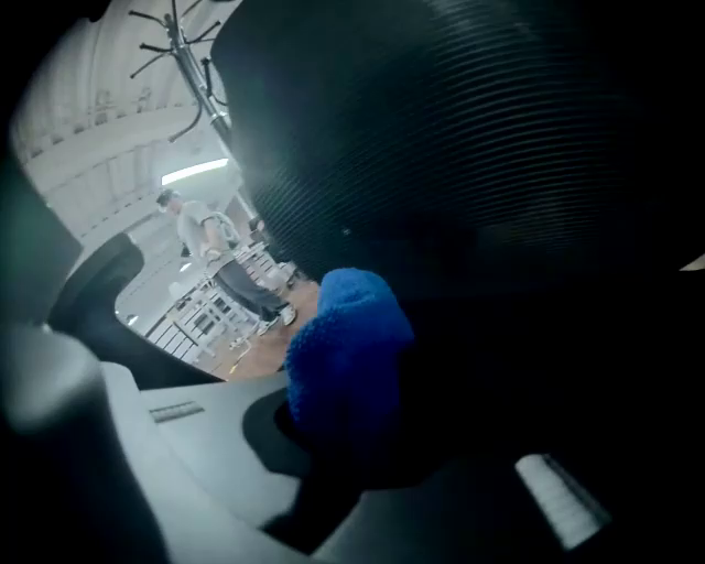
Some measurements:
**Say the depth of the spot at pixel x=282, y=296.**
approximately 205.2 cm

